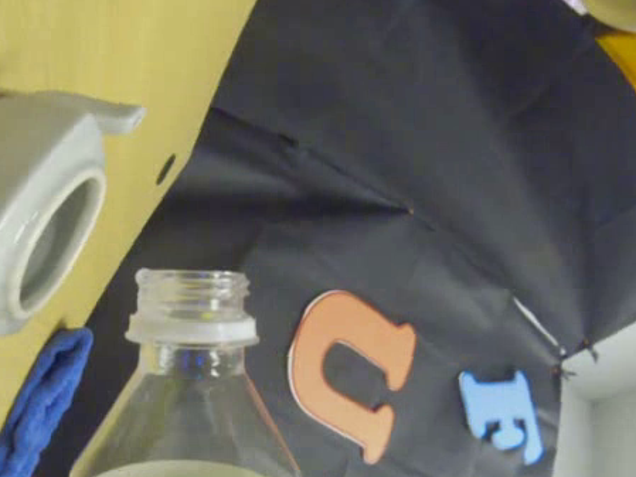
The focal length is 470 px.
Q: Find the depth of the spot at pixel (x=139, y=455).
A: 8.7 cm
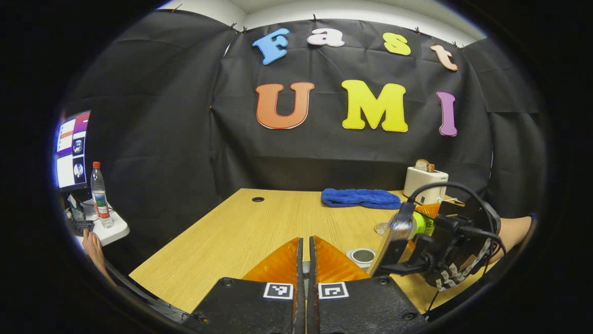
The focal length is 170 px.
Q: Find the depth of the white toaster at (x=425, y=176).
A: 50.9 cm
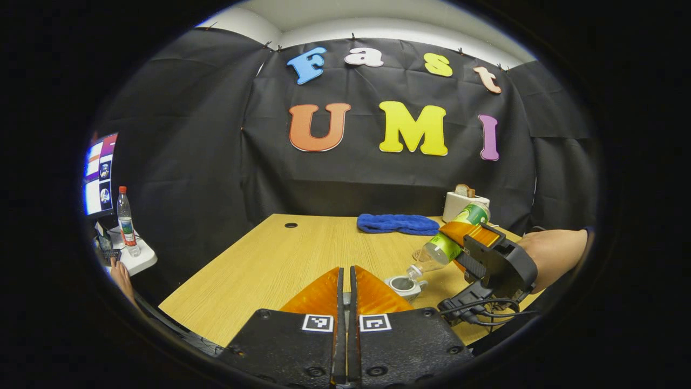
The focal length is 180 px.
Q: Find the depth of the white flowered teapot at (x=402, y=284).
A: 25.5 cm
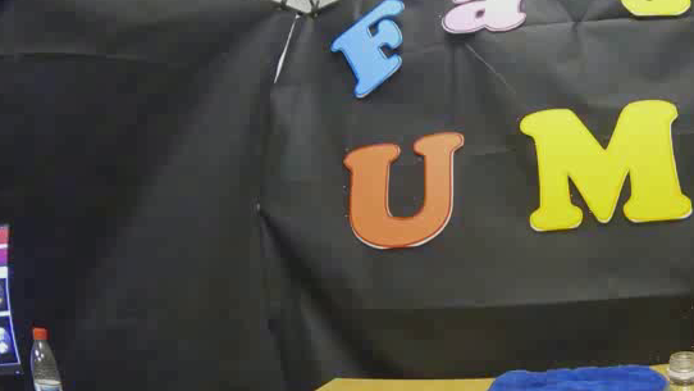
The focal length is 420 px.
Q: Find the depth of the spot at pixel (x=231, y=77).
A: 118.7 cm
